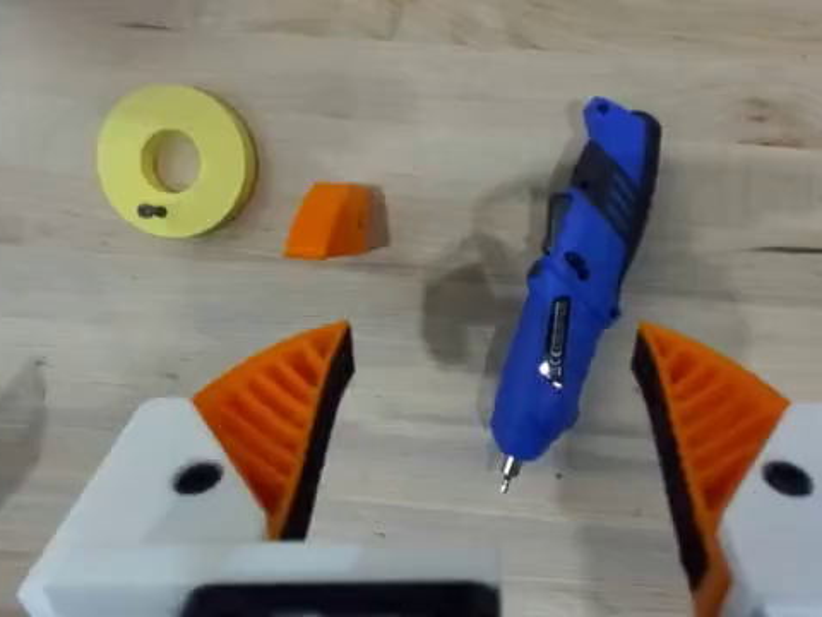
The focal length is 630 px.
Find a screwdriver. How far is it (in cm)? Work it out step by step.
Position in the image: (581, 280)
Endpoints: (521, 465), (628, 109)
Apparent size = sqrt((628 - 521)^2 + (465 - 109)^2) = 372 px
Physical size ≈ 20.5 cm
Depth = focal length * physical size / apparent size = 630 * 20.5 / 372 = 34.7 cm
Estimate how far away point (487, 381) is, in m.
0.390
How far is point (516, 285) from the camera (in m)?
0.381
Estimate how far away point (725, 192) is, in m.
0.368
